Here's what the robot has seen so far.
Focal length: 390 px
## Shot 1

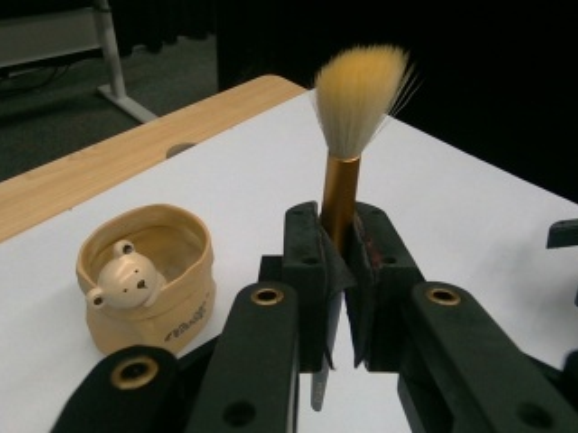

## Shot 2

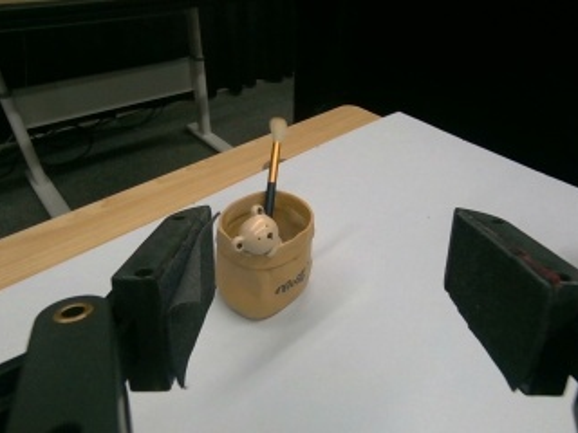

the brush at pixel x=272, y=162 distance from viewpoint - 13.3 inches
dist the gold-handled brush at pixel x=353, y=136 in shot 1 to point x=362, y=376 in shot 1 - 9.1 inches
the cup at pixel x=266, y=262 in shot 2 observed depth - 11.3 inches
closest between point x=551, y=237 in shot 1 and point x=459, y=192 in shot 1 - Point x=551, y=237 in shot 1
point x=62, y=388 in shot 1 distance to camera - 9.6 inches
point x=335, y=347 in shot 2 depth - 12.3 inches
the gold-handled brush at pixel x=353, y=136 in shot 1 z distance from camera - 3.4 inches
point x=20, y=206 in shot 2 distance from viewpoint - 58.0 inches
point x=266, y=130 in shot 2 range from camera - 80.1 inches
